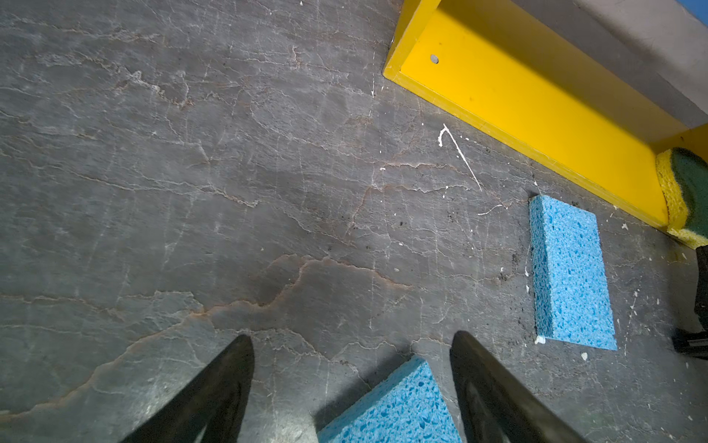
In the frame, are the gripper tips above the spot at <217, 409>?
yes

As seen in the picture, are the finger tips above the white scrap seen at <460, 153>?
no

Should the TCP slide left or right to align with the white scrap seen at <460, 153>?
right

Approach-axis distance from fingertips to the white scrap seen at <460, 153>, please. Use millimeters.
173 mm

